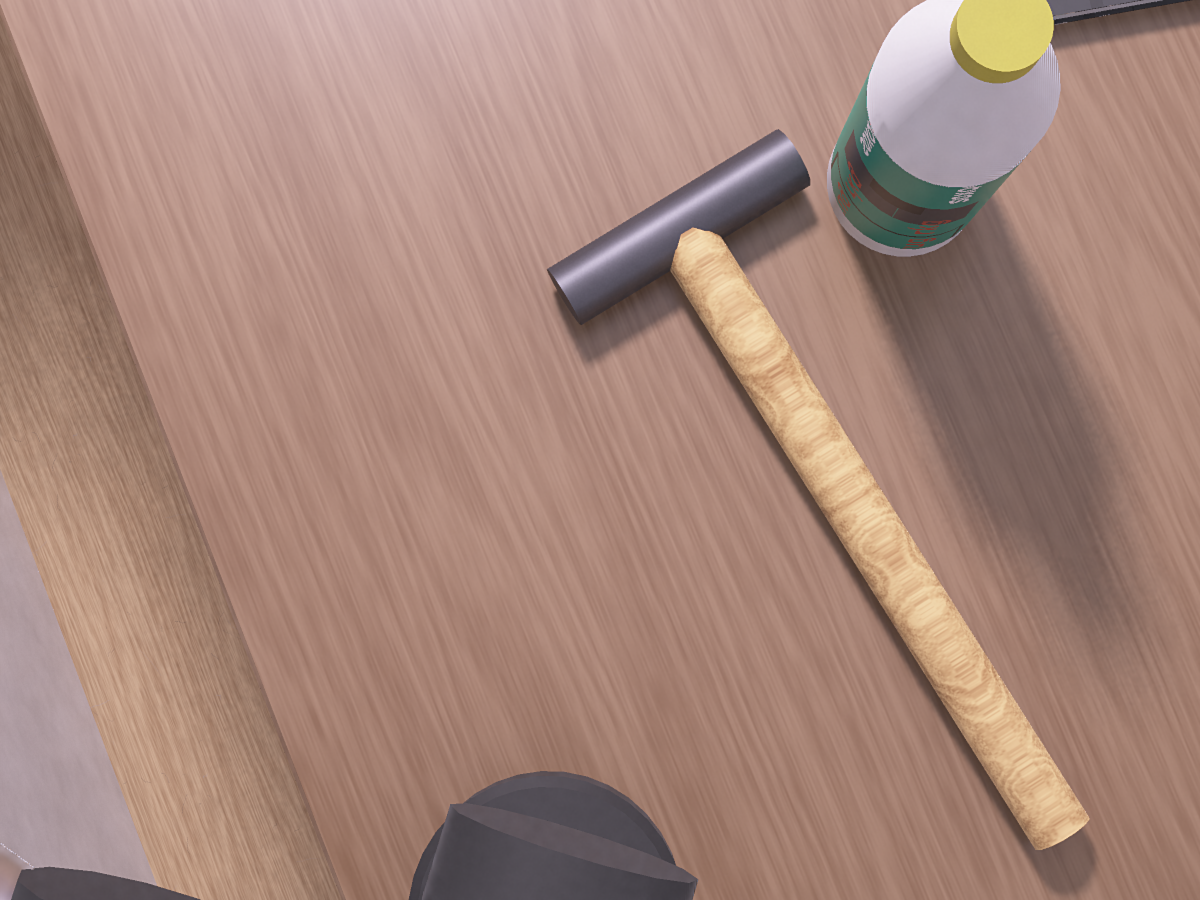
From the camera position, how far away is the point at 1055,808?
2.446 ft

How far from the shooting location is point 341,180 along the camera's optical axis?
31.37 inches

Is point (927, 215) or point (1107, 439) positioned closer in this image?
point (927, 215)

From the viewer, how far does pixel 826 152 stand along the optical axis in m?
0.798

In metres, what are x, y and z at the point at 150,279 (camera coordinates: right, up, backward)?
(-0.186, 0.071, -0.793)

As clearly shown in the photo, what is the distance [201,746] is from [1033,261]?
3.066ft

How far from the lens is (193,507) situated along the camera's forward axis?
30.87 inches

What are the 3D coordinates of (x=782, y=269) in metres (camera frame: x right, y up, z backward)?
(0.075, 0.075, -0.793)

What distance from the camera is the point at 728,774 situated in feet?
2.534

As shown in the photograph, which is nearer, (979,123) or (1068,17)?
(979,123)

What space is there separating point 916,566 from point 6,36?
109.6cm

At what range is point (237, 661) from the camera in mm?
1527

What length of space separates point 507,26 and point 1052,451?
0.941 feet

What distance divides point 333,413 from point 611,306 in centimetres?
12.2

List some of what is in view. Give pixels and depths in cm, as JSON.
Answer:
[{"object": "hammer", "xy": [821, 451], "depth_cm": 76.0}]

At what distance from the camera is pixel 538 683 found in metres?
0.776

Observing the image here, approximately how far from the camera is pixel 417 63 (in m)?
0.802

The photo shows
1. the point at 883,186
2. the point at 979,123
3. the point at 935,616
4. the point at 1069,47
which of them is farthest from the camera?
the point at 1069,47
